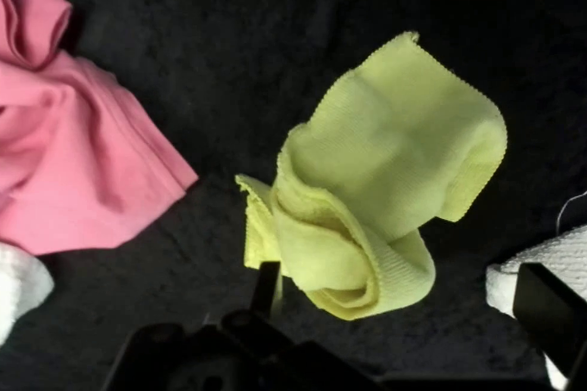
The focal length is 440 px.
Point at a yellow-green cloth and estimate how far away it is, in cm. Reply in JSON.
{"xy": [394, 148], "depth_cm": 24.1}
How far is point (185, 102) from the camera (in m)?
0.274
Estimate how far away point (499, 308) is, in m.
0.324
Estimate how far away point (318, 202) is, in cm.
20.8
